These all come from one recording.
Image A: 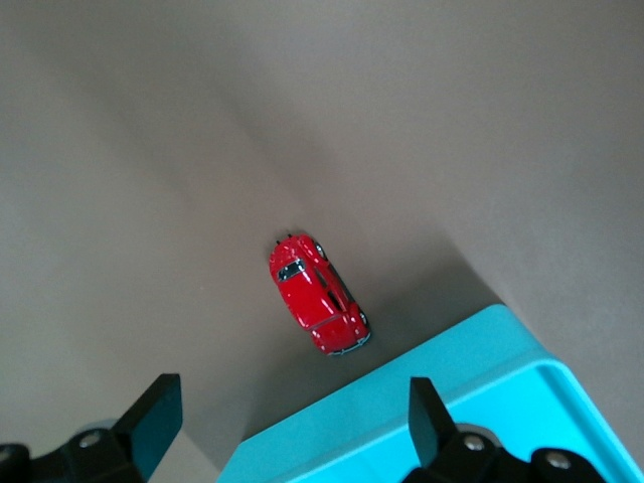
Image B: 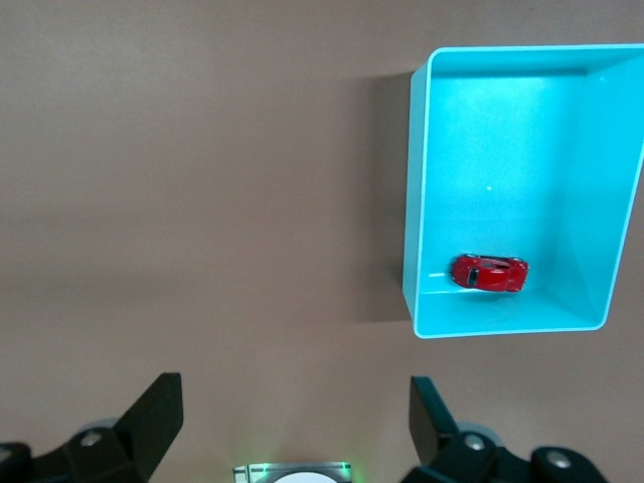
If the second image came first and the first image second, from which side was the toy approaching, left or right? right
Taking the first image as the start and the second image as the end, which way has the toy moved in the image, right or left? right
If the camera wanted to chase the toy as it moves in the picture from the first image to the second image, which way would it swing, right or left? right
